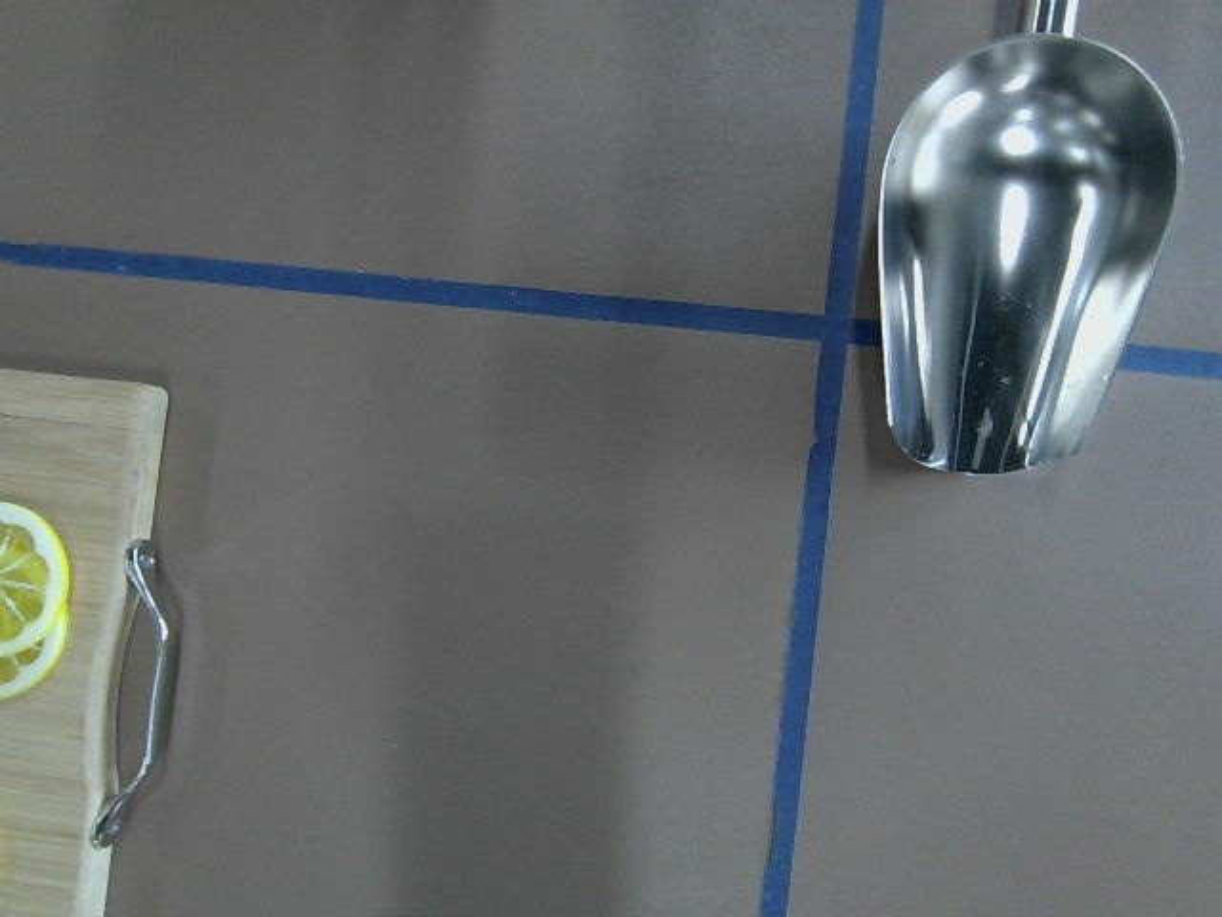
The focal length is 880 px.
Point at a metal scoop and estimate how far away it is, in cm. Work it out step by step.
Location: (1022, 247)
Edge pixels: (879, 237), (1161, 237)
Size in pixels = 1161 − 879 = 282 px
Actual size ≈ 9.2 cm
Depth = focal length × actual size ÷ size in pixels = 880 × 9.2 ÷ 282 = 28.7 cm
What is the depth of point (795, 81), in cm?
34.1
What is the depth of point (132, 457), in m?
0.34
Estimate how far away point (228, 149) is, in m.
0.36
